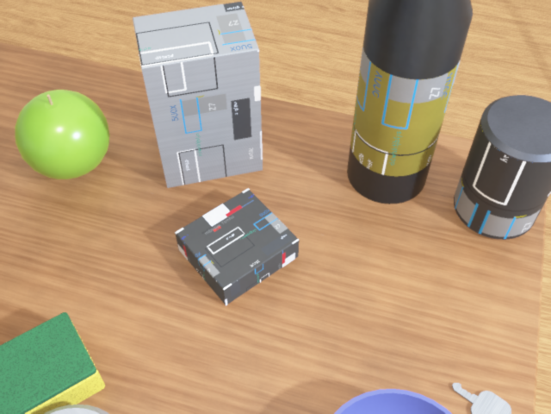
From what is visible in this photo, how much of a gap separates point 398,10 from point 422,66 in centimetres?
4.6

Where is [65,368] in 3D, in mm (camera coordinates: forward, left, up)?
(459, 151, -116)

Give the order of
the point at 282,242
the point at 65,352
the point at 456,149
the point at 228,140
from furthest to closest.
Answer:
the point at 456,149
the point at 228,140
the point at 282,242
the point at 65,352

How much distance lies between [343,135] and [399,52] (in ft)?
0.631

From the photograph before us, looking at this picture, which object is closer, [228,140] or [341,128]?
[228,140]

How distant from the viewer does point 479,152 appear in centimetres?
51.4

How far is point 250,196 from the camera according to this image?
564 millimetres

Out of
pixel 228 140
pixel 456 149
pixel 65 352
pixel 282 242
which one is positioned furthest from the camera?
pixel 456 149

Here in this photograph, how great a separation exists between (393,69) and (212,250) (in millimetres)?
204

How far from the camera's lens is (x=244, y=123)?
1.848ft

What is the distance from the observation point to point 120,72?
0.707m

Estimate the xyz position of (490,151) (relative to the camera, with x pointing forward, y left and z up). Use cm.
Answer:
(50.0, -16.8, 4.3)

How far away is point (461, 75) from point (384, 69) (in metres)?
1.622

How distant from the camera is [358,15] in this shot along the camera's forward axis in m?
2.183

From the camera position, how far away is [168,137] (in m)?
0.554

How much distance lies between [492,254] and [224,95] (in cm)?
27.0

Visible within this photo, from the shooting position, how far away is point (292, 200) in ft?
1.955

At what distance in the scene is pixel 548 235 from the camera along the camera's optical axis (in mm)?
1618

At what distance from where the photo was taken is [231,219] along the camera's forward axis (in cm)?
54.9

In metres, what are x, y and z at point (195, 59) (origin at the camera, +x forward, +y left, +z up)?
(0.496, 0.063, 0.114)

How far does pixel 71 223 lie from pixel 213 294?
152 millimetres

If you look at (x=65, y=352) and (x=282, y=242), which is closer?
(x=65, y=352)
